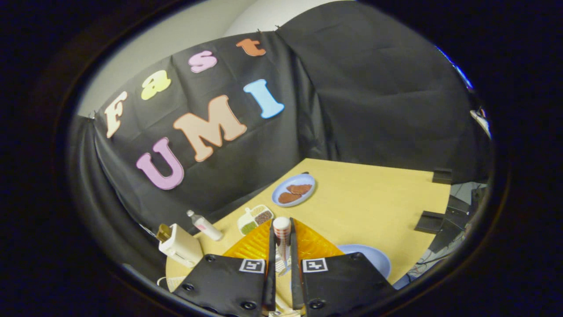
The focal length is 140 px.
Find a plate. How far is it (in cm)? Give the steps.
Location: (304, 178)
Opposite edges: (274, 203), (314, 179)
Size in pixels = √((314 - 274)² + (203 - 179)²) = 47 px
Physical size ≈ 21.3 cm
Distance = focal length × physical size / size in pixels = 140 × 21.3 / 47 = 63.4 cm
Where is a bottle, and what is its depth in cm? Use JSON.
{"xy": [200, 221], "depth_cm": 46.8}
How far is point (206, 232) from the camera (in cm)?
47.3
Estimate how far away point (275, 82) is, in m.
0.85
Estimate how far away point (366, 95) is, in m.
0.67
